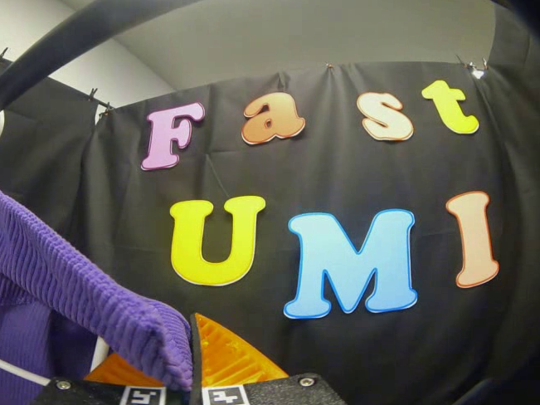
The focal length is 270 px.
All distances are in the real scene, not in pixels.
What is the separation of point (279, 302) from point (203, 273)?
26.4 cm

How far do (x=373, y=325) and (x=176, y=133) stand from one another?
108.3 centimetres

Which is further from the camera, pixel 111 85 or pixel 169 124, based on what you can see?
pixel 111 85

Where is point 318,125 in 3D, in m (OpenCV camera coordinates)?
(0.180, -0.287, 0.869)

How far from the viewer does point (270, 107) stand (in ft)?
3.183

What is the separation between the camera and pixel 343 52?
8.350 feet

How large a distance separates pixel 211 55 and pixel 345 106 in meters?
2.488

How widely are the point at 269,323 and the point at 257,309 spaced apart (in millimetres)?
56

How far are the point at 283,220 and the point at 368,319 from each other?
40.6 cm

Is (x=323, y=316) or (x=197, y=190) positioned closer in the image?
(x=323, y=316)

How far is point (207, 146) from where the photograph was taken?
0.987 m

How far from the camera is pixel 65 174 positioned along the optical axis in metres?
1.055

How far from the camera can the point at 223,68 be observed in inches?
114.21

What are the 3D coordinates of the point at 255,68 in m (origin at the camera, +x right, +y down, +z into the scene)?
(-0.057, -1.854, 2.926)

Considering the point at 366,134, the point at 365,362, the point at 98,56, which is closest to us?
the point at 365,362

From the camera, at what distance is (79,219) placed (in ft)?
3.240

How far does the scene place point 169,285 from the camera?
798 mm

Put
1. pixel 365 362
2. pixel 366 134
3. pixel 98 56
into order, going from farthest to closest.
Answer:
pixel 98 56
pixel 366 134
pixel 365 362

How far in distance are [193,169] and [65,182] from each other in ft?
2.406

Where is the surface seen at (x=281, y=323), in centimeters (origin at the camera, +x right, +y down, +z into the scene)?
(5.4, 36.3, 65.6)

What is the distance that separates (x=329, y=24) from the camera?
211.2 centimetres

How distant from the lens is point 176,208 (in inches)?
35.90
